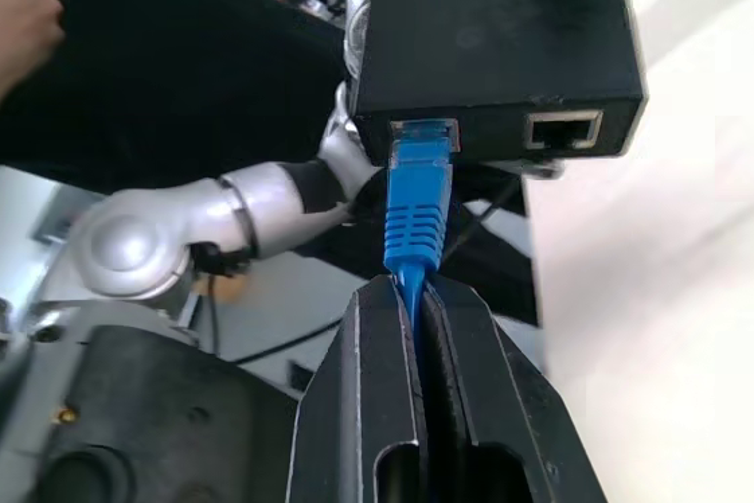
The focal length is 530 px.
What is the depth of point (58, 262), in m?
0.32
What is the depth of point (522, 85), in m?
0.11
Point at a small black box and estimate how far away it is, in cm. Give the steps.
Position in the image: (512, 47)
Edge pixels: (362, 71), (636, 49)
Apparent size = sqrt((636 - 362)^2 + (71 - 49)^2) = 275 px
Physical size ≈ 5.8 cm
Depth = focal length * physical size / apparent size = 530 * 5.8 / 275 = 11.2 cm
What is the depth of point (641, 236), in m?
0.33
